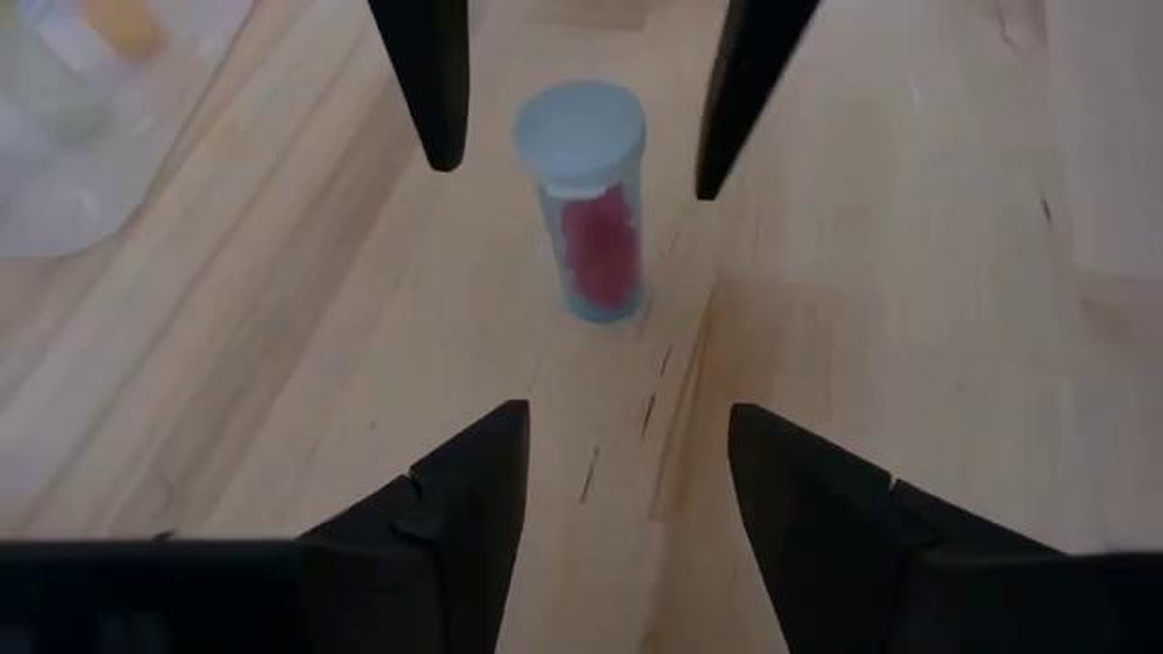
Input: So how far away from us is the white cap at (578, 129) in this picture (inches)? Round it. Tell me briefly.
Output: Looks like 5 inches.
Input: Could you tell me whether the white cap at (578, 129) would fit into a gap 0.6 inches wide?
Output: nope
